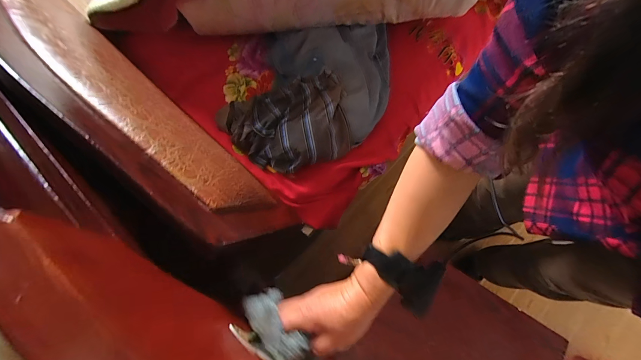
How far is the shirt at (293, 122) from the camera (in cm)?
67.5
